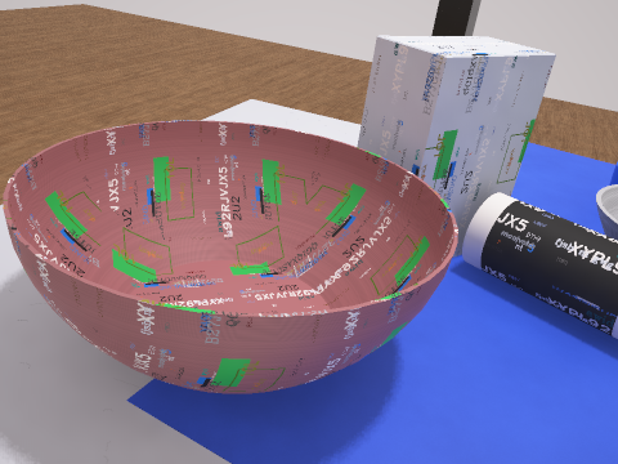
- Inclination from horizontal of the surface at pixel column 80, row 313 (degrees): 75
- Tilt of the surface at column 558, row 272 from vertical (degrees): 12
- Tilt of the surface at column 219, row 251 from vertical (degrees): 47
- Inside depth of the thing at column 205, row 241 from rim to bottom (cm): 8.0
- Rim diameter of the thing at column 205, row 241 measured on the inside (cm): 21.5
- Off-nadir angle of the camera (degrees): 63
